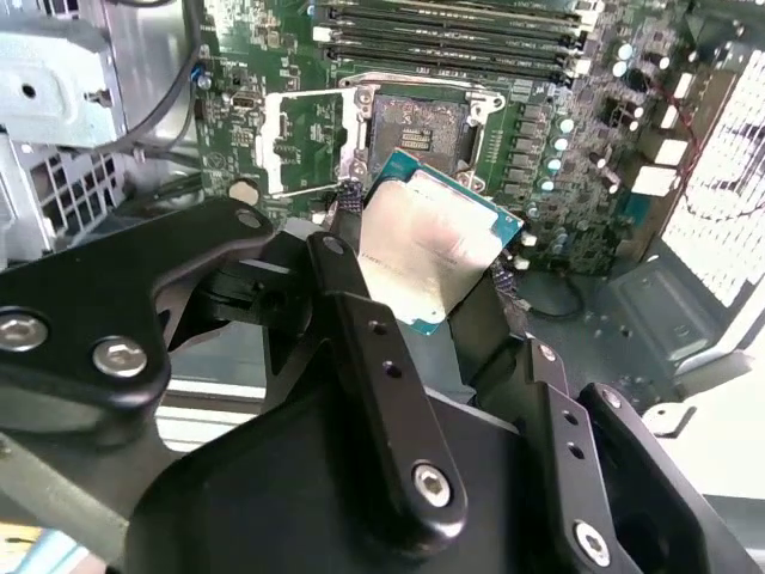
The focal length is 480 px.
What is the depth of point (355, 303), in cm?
8.9
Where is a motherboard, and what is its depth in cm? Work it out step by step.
Location: (530, 101)
Endpoints: (199, 137), (686, 137)
Span in pixels = 686 - 199 = 487 px
Real span ≈ 30.5 cm
Distance from the camera = focal length · real span / span in pixels = 480 · 30.5 / 487 = 30.1 cm
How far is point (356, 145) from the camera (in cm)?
30.4
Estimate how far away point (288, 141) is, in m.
0.312
